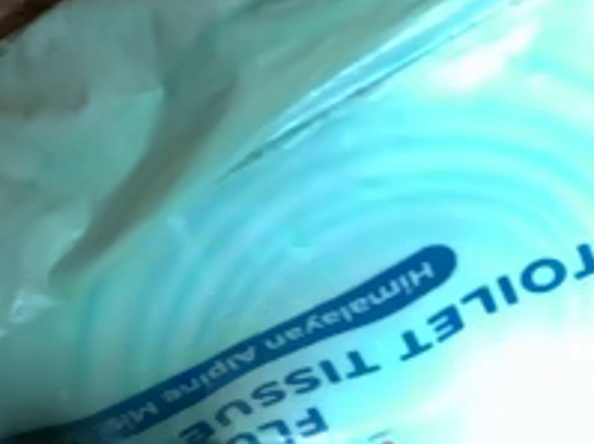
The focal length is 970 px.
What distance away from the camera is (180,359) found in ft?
0.31

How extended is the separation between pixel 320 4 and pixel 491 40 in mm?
16

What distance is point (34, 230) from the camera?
0.09 meters

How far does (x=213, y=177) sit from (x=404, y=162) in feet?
0.06

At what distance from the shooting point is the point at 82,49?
3.54 inches

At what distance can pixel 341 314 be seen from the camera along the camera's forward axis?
0.318 ft

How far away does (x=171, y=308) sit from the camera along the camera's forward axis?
0.09m

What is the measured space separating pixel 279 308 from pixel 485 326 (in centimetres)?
2.1

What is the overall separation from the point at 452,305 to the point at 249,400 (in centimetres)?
2.2

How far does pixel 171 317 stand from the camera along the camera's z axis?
0.09m

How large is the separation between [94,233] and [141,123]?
0.01 metres

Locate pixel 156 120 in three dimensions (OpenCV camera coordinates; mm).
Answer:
(-13, -9, 90)

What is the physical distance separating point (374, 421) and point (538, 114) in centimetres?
3.4

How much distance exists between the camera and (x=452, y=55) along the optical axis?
93 mm

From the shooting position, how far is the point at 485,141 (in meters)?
0.10

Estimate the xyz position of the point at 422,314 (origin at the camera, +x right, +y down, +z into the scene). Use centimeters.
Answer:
(1.1, 0.9, 10.0)

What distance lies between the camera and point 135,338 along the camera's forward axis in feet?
0.30

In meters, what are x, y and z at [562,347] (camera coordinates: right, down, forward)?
(0.026, 0.012, 0.107)
